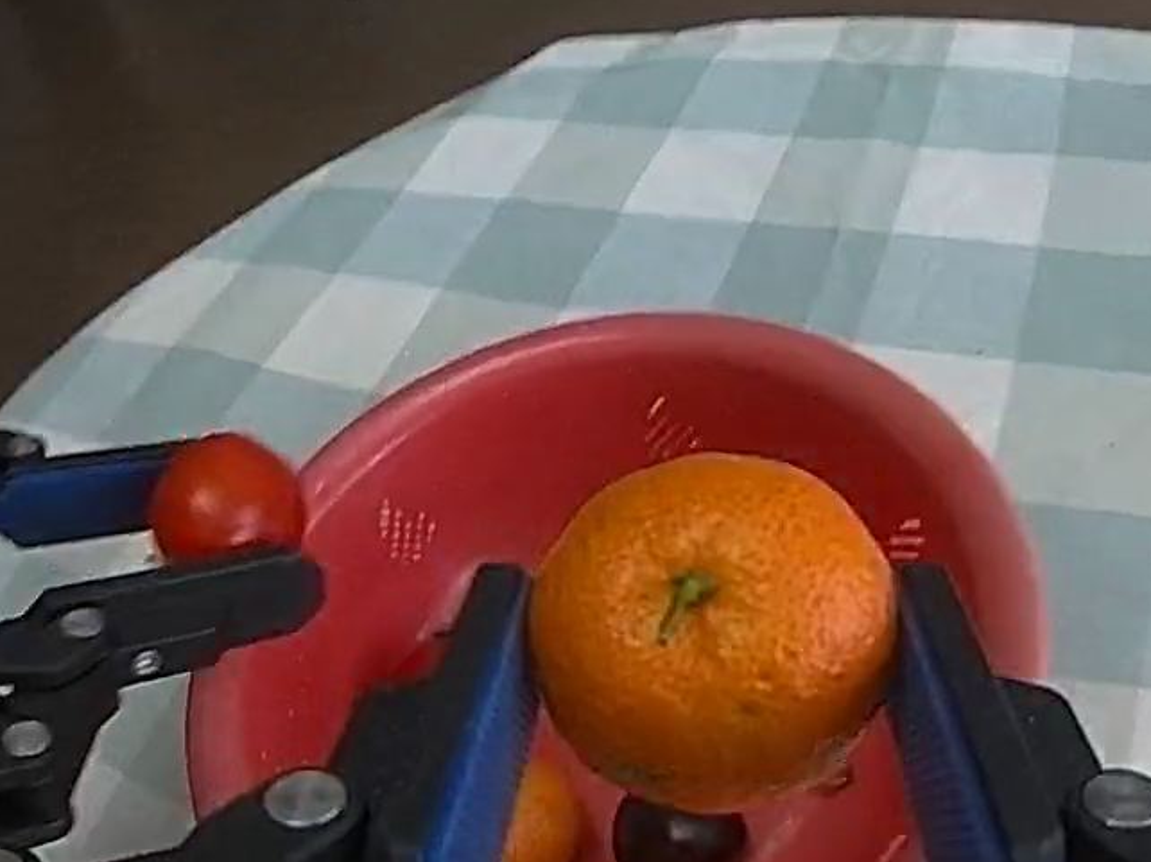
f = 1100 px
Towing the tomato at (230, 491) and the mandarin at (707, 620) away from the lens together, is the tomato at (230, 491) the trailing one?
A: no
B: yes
A
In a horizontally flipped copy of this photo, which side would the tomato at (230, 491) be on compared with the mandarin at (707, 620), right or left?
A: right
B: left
A
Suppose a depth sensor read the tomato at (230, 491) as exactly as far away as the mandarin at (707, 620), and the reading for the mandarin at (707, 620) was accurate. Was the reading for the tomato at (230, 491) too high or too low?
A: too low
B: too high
A
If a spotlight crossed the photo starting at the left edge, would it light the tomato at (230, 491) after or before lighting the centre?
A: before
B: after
A
